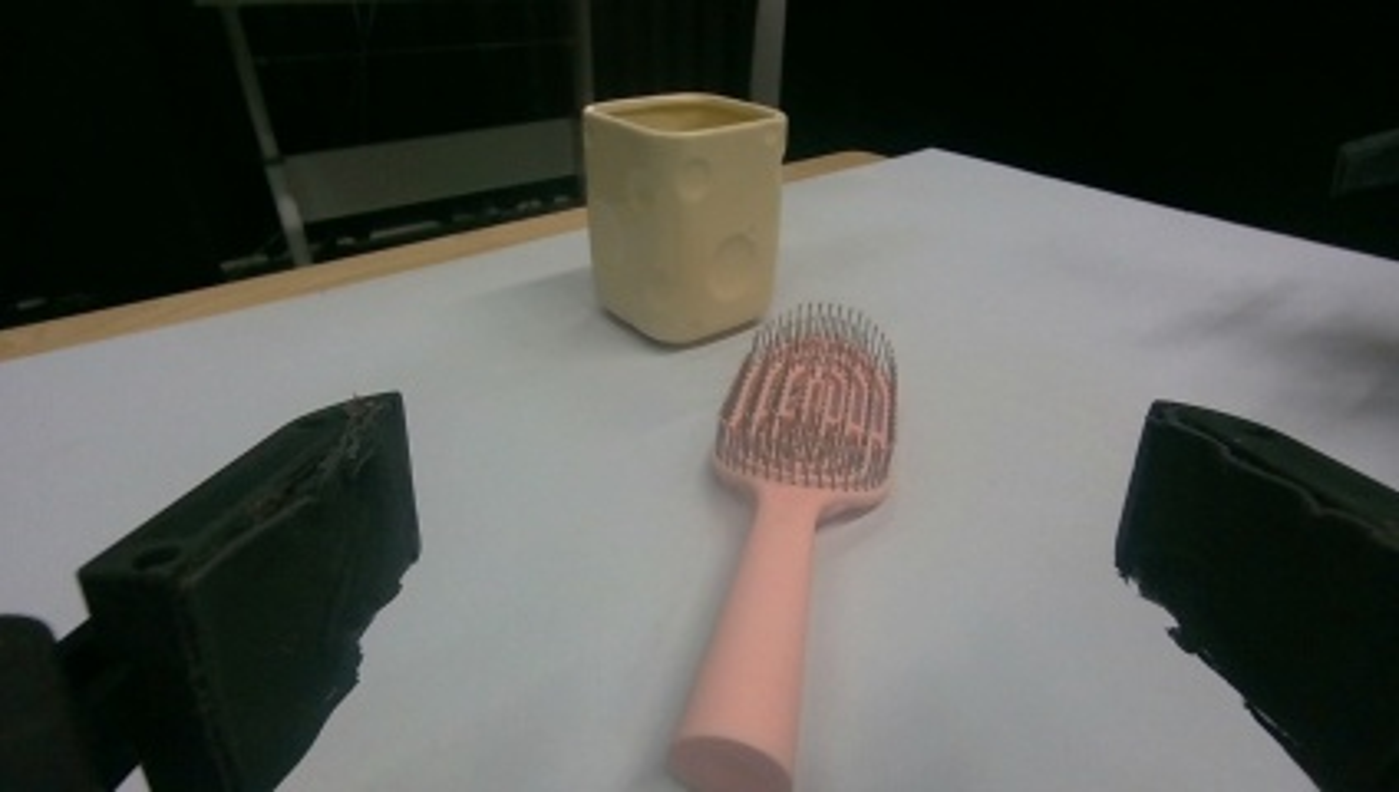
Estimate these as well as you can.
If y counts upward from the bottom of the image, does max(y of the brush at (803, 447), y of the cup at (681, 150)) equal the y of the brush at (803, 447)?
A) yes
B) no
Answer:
B)
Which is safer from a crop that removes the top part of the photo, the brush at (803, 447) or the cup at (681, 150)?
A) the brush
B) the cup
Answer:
A)
